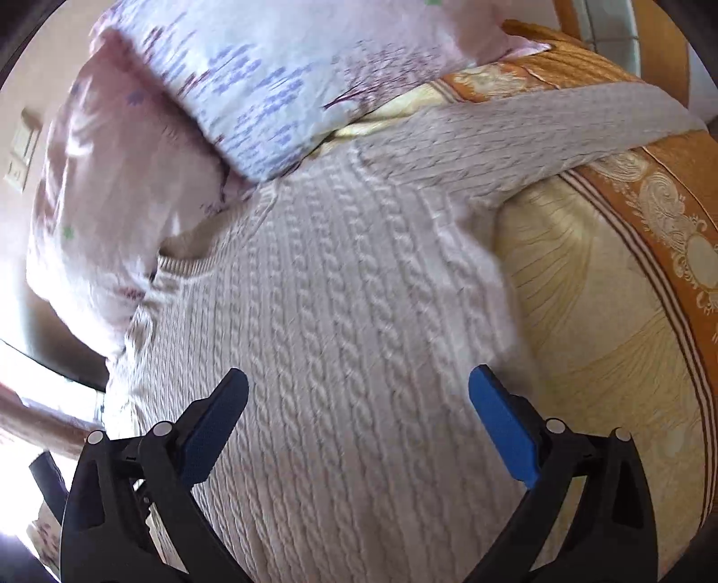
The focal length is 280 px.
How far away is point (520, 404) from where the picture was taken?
7.7 cm

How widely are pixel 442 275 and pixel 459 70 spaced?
22.5cm

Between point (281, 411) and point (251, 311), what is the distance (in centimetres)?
10.2

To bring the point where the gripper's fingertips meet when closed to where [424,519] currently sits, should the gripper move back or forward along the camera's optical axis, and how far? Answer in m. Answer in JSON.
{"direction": "back", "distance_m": 0.022}

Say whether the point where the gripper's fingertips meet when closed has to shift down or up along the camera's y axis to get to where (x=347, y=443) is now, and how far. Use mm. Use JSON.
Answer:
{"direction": "down", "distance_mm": 58}

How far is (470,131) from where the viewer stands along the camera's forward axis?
18.3 centimetres

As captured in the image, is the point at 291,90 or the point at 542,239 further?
the point at 291,90

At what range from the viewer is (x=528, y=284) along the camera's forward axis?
0.143 m

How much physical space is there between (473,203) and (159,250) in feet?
1.168

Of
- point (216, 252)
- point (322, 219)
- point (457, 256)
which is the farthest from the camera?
point (216, 252)

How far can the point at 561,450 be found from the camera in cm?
5.0

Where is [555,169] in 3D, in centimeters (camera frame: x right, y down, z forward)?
(13.6, -8.3, 13.9)

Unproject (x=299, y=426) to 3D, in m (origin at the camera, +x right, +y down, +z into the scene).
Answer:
(-0.041, 0.098, 0.179)

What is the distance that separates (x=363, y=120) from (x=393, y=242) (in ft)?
0.517

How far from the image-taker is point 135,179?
0.201m

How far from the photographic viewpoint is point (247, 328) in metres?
0.245

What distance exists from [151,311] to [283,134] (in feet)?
1.115

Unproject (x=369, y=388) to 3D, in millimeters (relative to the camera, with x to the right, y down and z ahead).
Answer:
(8, 60, 163)

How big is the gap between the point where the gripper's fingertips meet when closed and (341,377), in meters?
0.053

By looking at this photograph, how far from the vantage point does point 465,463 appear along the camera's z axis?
113mm

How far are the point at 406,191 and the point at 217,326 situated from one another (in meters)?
0.234

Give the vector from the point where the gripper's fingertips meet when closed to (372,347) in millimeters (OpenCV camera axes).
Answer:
(9, 0, 45)

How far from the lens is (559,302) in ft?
0.425

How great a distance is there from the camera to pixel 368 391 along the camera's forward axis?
0.531 ft

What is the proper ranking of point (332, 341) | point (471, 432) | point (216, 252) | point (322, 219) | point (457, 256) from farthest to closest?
point (216, 252) > point (322, 219) > point (332, 341) > point (457, 256) > point (471, 432)

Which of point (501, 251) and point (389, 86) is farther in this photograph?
point (389, 86)
